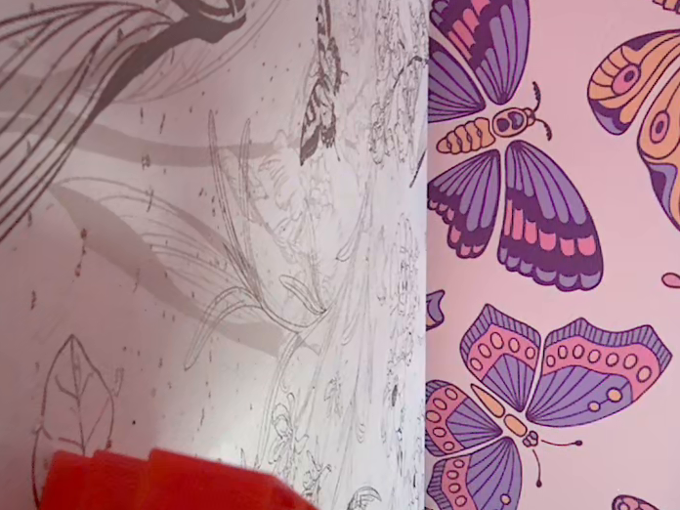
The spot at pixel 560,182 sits 27.4 inches from the camera.
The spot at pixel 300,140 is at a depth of 11.1 inches.
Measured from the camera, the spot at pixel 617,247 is 27.3 inches away.
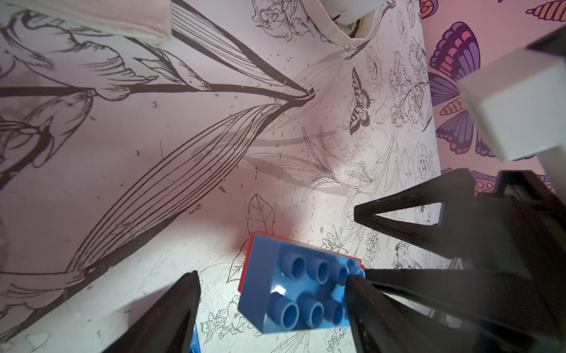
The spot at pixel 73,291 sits 3.9 inches from the camera.
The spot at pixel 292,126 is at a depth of 7.8 inches.
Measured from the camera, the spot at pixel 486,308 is 3.2 inches away.
